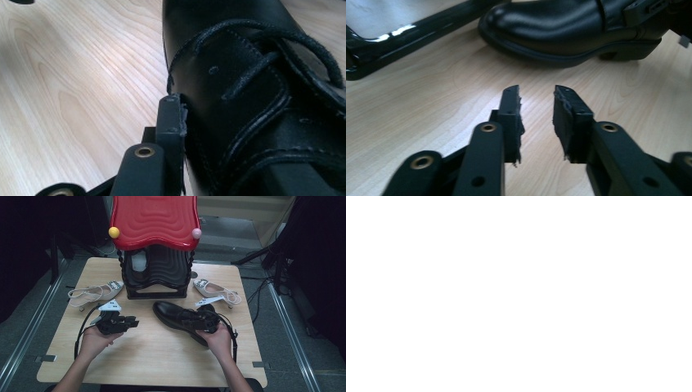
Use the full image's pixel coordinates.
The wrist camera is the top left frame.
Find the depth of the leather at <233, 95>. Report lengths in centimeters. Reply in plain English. Along the camera's viewing axis, the leather at <233, 95> is 8.3 centimeters out.
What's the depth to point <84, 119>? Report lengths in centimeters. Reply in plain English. Point <84, 119> has a depth from the camera of 23.6 centimeters.
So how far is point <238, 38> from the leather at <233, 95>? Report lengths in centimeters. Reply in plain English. Straight-line distance, point <238, 38> to the leather at <233, 95>: 2.7 centimeters.
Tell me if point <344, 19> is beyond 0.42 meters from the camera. No.
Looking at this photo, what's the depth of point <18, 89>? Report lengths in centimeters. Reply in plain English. The distance from the camera to point <18, 89> is 28.4 centimeters.
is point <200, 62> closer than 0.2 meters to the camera Yes.
